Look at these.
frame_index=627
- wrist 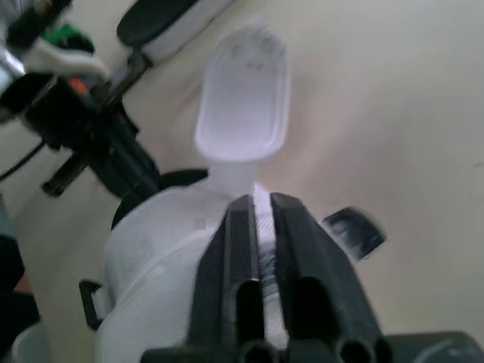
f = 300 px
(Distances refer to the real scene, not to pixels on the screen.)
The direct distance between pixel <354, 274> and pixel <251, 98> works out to 4.0 in.
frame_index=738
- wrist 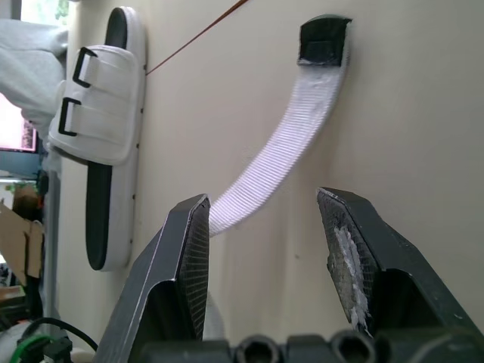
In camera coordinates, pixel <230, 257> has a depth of 6.1 in.
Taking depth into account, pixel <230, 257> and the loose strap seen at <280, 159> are 2.5 in apart.
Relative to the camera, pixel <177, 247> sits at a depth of 2.7 in.
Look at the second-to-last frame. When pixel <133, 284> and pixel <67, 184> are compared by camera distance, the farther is pixel <67, 184>.
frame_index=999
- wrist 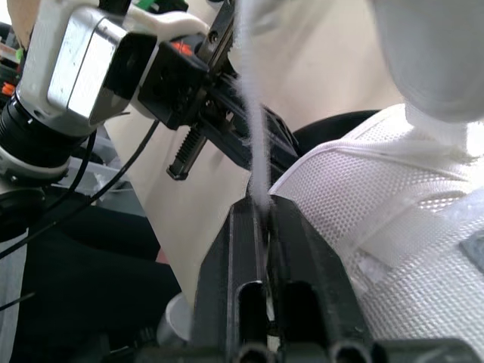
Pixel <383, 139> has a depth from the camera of 4.2 in.
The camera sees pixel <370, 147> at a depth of 4.2 in.
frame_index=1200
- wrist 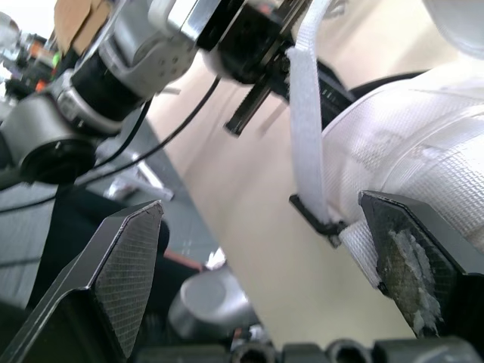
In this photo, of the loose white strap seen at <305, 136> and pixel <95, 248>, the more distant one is the loose white strap seen at <305, 136>.
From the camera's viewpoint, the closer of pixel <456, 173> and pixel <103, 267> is pixel <103, 267>.
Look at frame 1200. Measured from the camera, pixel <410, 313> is 2.9 in away.
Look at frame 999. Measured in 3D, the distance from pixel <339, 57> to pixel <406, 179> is 3.9 in.
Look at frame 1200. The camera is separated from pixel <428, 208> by 2.9 in.
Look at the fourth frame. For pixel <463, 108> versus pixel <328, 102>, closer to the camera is pixel <463, 108>.
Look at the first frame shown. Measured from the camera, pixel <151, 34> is 10.5 in away.
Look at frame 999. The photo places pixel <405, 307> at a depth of 2.9 in.
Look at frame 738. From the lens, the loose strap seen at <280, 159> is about 4.7 in away.
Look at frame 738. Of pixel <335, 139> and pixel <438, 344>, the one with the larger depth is pixel <335, 139>.
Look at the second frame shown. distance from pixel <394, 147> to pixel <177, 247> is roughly 2.8 in
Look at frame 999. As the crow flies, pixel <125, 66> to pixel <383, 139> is 4.1 in.
